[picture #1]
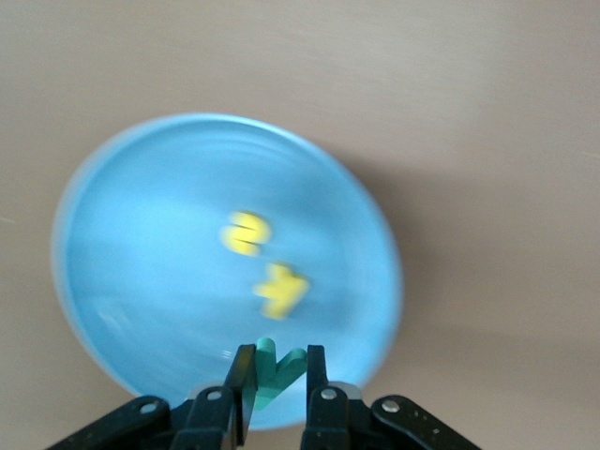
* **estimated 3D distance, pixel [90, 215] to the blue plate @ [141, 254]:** 37 mm
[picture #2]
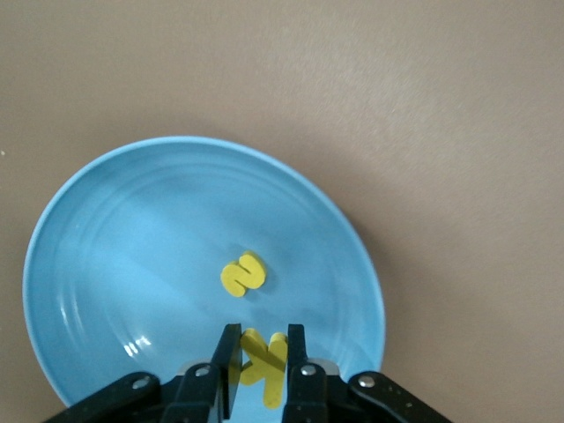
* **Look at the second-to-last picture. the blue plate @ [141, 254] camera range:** 228 mm
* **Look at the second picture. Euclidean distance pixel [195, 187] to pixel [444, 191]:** 132 mm
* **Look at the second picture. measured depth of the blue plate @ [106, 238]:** 194 mm
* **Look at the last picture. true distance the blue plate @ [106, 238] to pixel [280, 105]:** 124 mm
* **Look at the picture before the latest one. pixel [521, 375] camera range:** 238 mm
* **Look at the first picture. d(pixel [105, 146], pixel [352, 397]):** 195 mm
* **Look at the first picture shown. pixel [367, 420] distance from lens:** 111 mm
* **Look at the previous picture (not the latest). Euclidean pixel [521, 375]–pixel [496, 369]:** 17 mm
